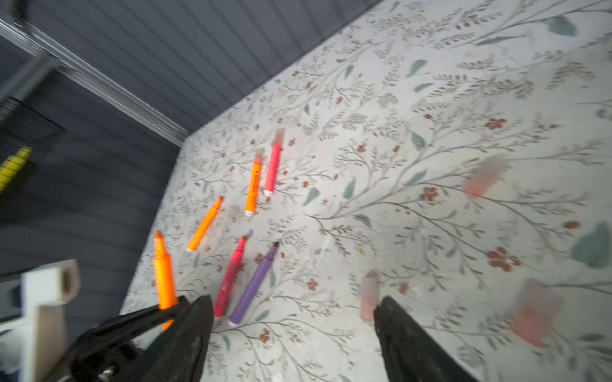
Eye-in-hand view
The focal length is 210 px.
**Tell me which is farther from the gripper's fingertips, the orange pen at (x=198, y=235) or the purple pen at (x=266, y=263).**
orange pen

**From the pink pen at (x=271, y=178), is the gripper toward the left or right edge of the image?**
right

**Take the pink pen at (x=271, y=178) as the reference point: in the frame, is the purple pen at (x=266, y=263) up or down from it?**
down

